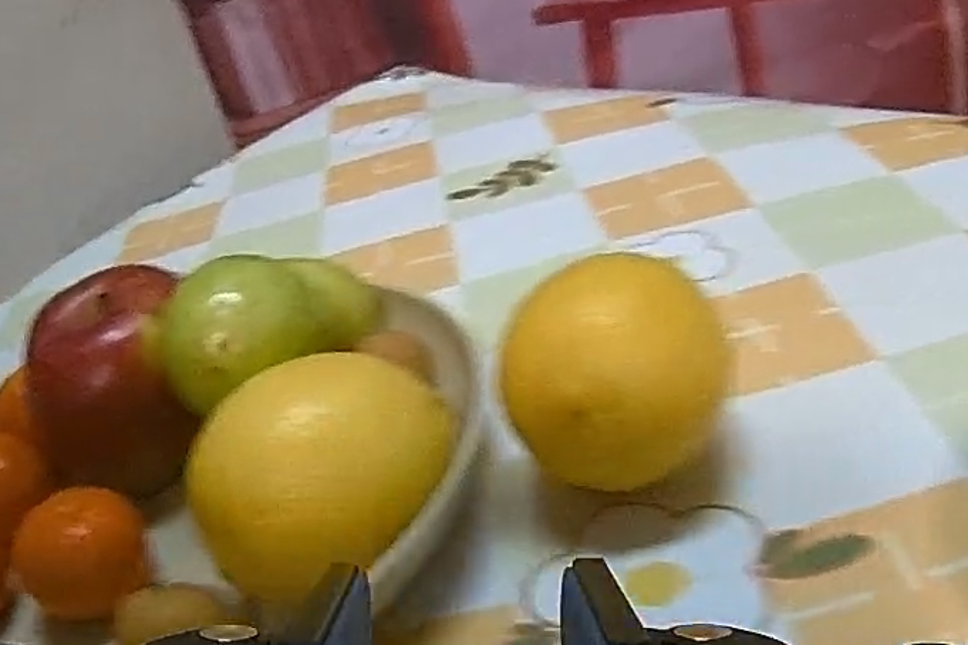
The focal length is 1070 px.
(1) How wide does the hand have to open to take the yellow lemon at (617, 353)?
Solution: 5 centimeters
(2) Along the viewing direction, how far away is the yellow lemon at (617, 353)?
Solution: 23 centimeters
